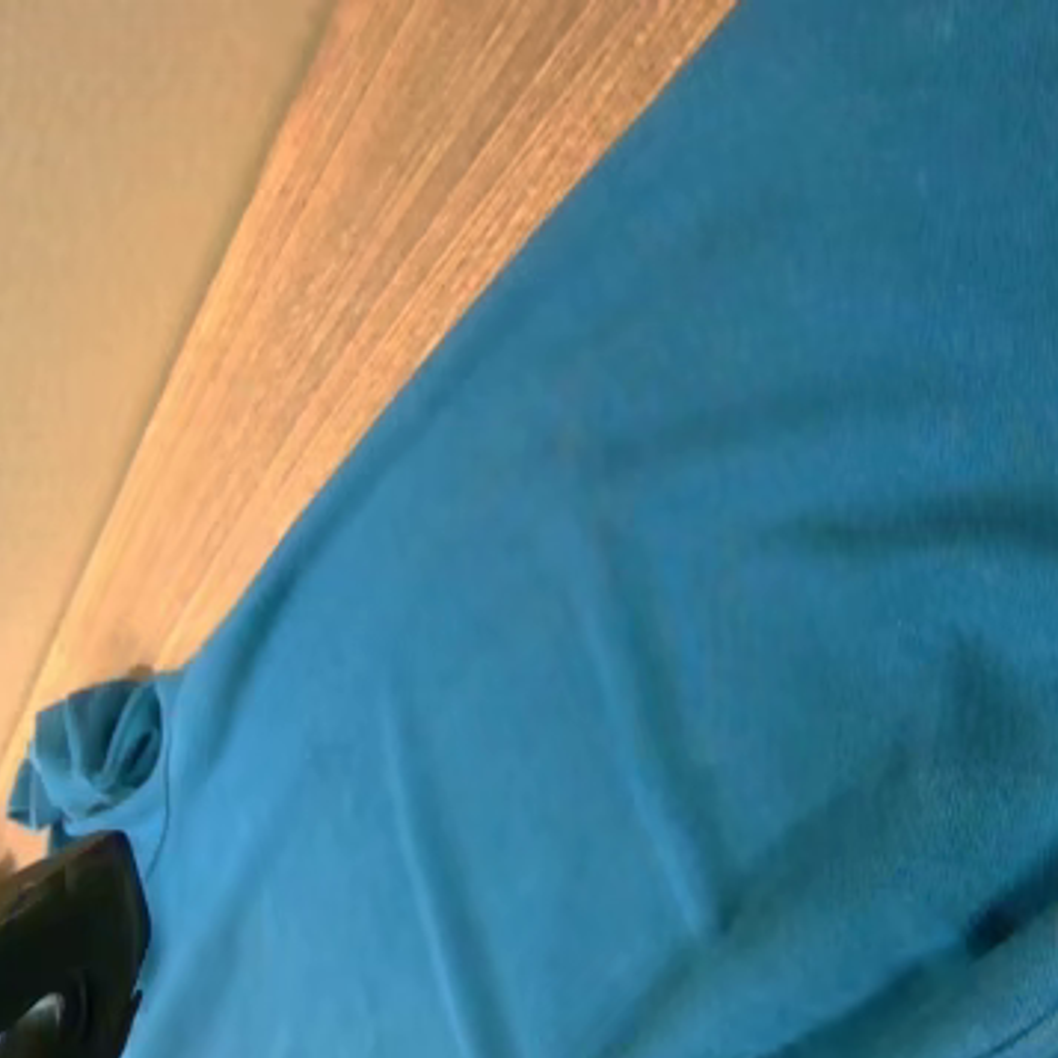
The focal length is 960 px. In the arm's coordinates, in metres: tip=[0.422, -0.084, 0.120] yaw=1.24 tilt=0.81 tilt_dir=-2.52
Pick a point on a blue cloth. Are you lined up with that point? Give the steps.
Blue cloth: at (946, 520)
Going straight down, the gripper lands at: (1043, 708)
Offset right in the image ≈ -0.021 m
Offset up in the image ≈ 0.038 m
Image right, in the arm's axes = (cos(yaw), sin(yaw)) = (cos(1.24), sin(1.24)) = (0.325, 0.946)
Image up, in the arm's axes = (-sin(yaw), cos(yaw)) = (-0.946, 0.325)
Move = offset right * image right + offset up * image up = -0.021 * (0.325, 0.946) + 0.038 * (-0.946, 0.325) = (-0.043, -0.008) m
Target = tip + move = (0.422, -0.084) + (-0.043, -0.008) = (0.379, -0.092) m
Distance to move = sqrt((-0.043)^2 + (-0.008)^2) = 0.044 m
Lined up (within 0.02 m)? 0.044 >= 0.02, so no
